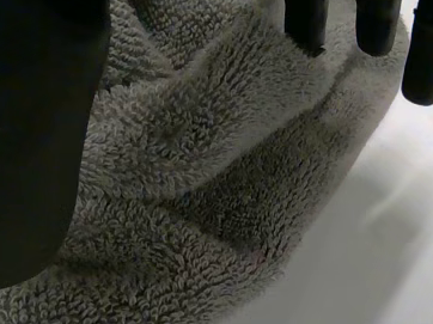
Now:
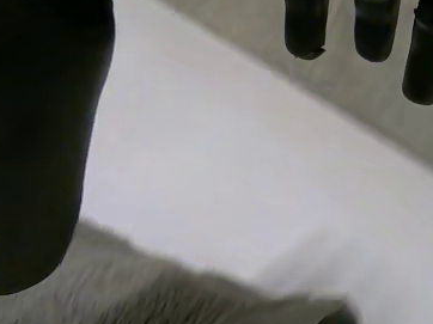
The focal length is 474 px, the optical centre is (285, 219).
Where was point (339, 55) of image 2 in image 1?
out of view
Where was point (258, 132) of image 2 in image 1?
out of view
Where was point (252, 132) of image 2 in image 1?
out of view
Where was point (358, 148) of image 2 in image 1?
out of view
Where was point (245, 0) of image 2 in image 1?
out of view
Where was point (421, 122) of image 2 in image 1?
out of view
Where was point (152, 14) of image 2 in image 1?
out of view
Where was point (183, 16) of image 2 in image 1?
out of view
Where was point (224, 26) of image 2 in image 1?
out of view
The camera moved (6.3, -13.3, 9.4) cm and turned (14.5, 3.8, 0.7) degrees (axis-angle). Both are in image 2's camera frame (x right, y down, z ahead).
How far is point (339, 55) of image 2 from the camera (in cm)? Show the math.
Same point in image 1: out of view, so can't triangulate
Estimated depth ≈ 62.2 cm
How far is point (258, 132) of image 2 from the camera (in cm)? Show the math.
Same point in image 1: out of view, so can't triangulate
Estimated depth ≈ 50.0 cm
